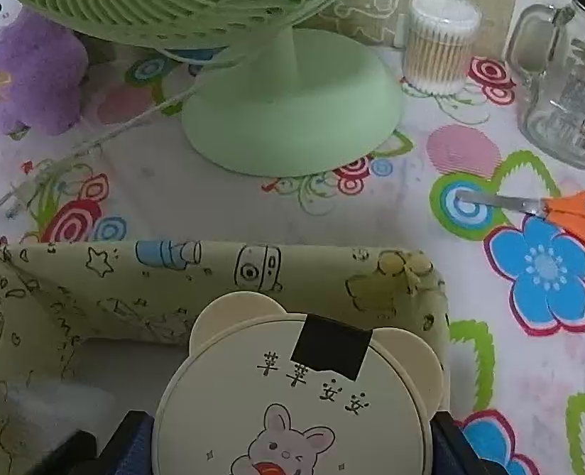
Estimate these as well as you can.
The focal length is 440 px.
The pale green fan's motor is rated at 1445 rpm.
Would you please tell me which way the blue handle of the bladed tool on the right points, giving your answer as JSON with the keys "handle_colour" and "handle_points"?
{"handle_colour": "orange, not blue", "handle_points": "right"}
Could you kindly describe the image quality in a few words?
Somewhat soft, with little fine detail.
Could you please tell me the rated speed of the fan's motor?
The fan's motor is rated at 1445 rpm.
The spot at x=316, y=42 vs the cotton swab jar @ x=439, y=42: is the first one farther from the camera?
yes
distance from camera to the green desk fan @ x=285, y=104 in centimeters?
31.2 cm
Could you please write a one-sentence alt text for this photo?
A round lid with ears and a cartoon animal face is seen close up by a fabric-lined container on a colourful floral cloth.
